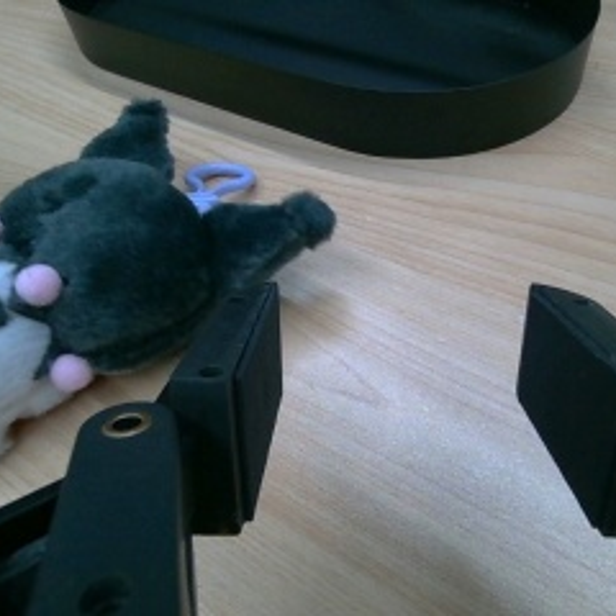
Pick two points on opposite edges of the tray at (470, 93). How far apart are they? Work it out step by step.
True span: about 21.3 cm
Opposite edges: (132, 78), (581, 78)
Apparent span = 581 - 132 = 449 px
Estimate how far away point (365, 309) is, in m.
0.181
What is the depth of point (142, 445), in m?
0.064
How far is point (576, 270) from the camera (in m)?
0.185
